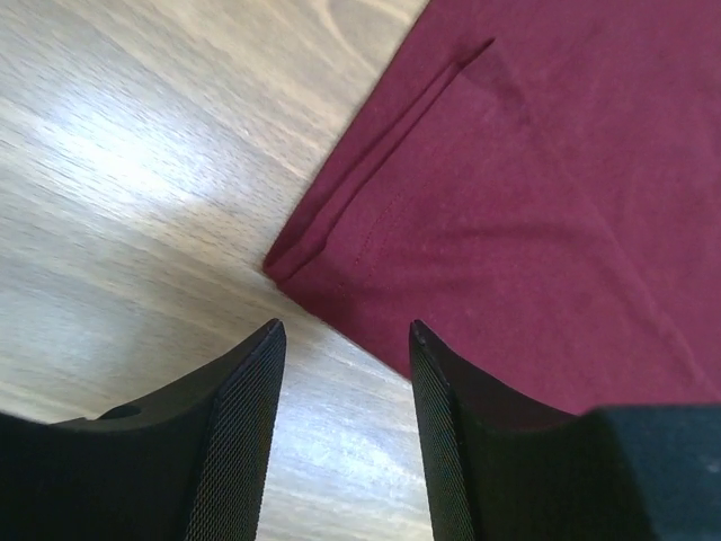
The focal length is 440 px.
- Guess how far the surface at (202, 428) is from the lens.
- 0.075 m
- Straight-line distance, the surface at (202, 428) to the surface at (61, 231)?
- 0.104 m
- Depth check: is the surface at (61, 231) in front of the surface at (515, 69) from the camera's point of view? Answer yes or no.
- yes
